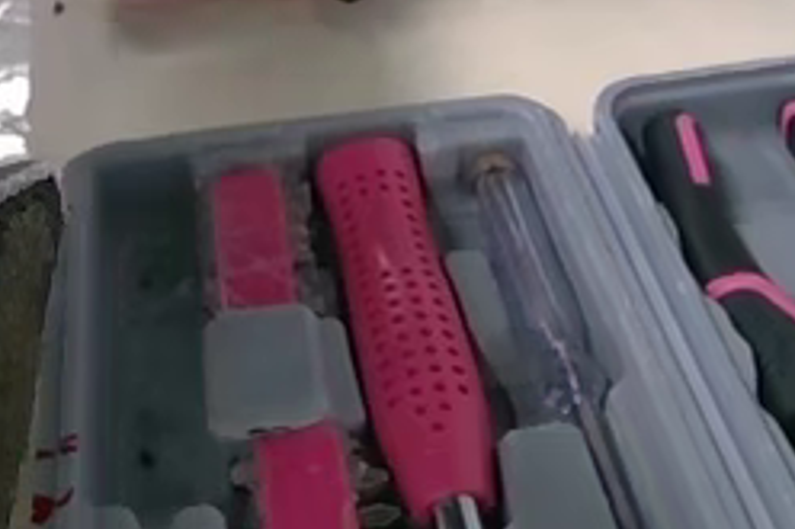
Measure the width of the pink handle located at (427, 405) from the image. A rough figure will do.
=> 2 cm
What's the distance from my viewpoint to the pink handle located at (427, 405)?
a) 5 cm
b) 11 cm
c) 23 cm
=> c
